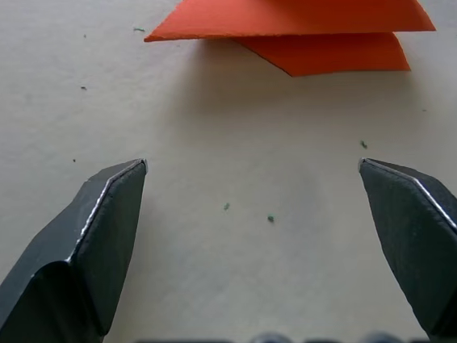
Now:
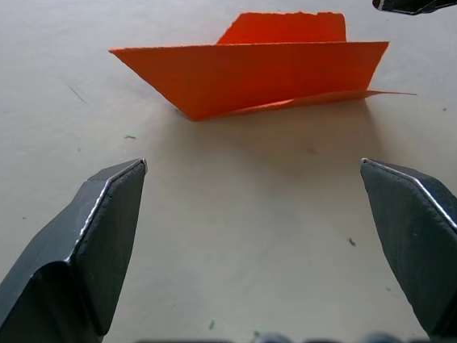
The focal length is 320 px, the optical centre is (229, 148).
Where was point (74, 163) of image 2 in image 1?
[75, 70]
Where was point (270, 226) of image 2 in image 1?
[281, 145]
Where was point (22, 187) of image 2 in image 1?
[18, 90]
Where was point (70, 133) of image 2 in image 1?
[69, 39]
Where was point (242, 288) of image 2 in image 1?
[253, 201]
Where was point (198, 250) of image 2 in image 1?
[208, 162]
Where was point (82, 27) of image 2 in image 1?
out of view
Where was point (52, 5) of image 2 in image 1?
out of view
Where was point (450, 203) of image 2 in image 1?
on the gripper
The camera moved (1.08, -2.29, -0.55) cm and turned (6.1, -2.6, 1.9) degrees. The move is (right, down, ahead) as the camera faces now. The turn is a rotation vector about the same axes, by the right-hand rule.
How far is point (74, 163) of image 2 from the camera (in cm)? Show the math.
In image 1: (75, 70)
Lens distortion: small
Without the rotation = (75, 70) rotated by (-6.1, 2.6, -1.9) degrees = (93, 111)
Shift in y = 111 - 163 = -52 px
Pixels from centre = 111 - 148 = -37 px
Depth = (focal length · move down - pixels from centre · move ahead) / shift = (320 · (-2.29) - (-37) · (-0.55)) / (-52) = (-732.8 - 20.35) / (-52) = -753.15 / (-52) = 14.5 cm
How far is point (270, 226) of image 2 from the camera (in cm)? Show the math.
In image 1: (281, 145)
Lens distortion: small
Without the rotation = (281, 145) rotated by (-6.1, 2.6, -1.9) degrees = (297, 177)
Shift in y = 177 - 226 = -49 px
Pixels from centre = 177 - 148 = 29 px
Depth = (focal length · move down - pixels from centre · move ahead) / shift = (320 · (-2.29) - 29 · (-0.55)) / (-49) = (-732.8 - (-15.95)) / (-49) = -716.85 / (-49) = 14.6 cm
